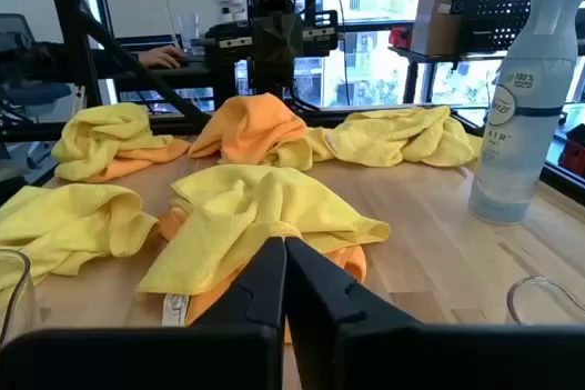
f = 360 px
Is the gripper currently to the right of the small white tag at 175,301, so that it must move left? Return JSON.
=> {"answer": true}
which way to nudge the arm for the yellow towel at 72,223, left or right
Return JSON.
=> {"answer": "left"}
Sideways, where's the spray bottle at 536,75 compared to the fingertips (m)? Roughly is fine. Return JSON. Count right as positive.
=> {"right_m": 0.25}
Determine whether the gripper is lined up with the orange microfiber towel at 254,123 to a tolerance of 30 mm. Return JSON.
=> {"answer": false}
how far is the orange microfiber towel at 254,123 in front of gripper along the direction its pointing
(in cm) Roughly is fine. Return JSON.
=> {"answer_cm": 45}
